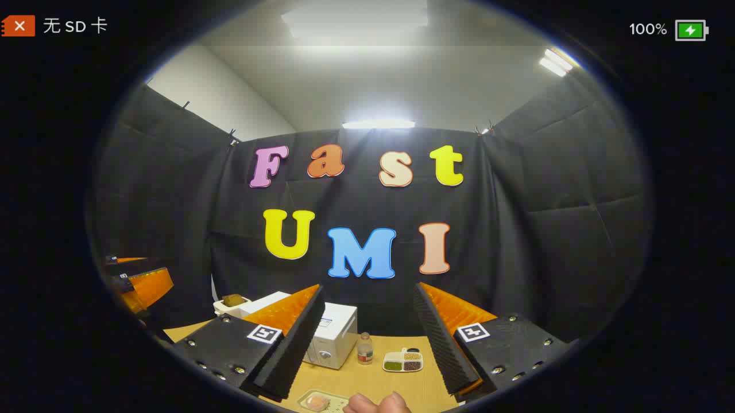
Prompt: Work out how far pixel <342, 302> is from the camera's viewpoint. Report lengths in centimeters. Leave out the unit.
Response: 77.2

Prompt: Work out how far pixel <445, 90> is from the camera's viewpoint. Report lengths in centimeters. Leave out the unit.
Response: 155.6

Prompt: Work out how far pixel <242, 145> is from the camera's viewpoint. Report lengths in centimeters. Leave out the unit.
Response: 100.4

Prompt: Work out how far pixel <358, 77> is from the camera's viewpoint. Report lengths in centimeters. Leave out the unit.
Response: 150.3

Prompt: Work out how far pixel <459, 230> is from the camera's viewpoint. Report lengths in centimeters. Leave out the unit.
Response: 82.3

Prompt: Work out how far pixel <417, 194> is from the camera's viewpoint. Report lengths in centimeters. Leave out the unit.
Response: 87.3

